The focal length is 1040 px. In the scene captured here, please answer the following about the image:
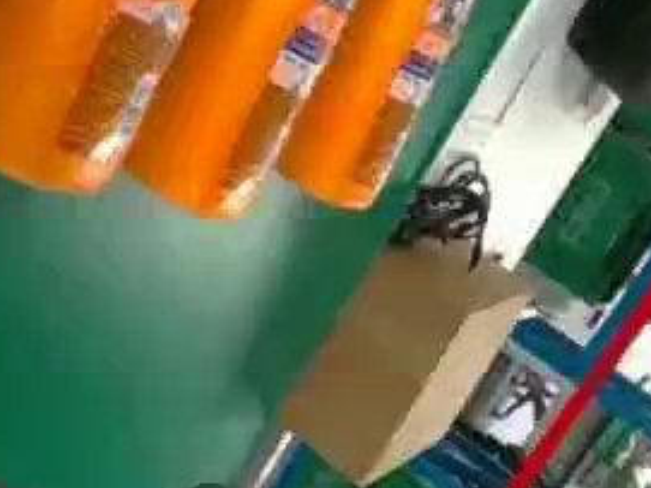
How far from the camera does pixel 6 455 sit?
2.206ft

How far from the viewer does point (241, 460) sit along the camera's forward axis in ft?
3.324

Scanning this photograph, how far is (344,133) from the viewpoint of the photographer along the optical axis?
66.0 centimetres

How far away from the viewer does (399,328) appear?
979 millimetres

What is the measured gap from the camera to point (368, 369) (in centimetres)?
99.2
